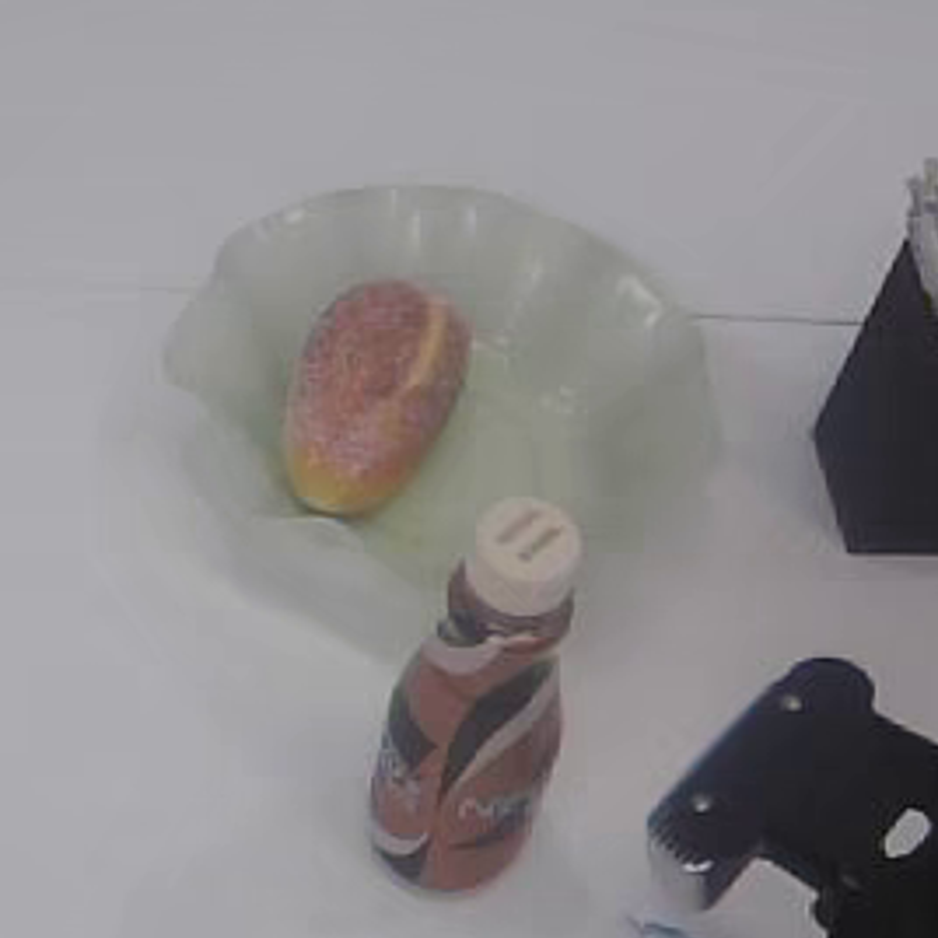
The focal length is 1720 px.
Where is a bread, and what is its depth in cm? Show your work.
Pixel: (376, 386)
Edge pixels: (314, 504), (422, 288)
Size in pixels = √((422 - 314)² + (504 - 288)²) = 241 px
Actual size ≈ 9.8 cm
Distance from the camera = focal length · actual size / size in pixels = 1720 · 9.8 / 241 = 69.9 cm
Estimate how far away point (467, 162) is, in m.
0.828
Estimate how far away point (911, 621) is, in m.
0.701
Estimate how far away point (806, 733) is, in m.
0.463
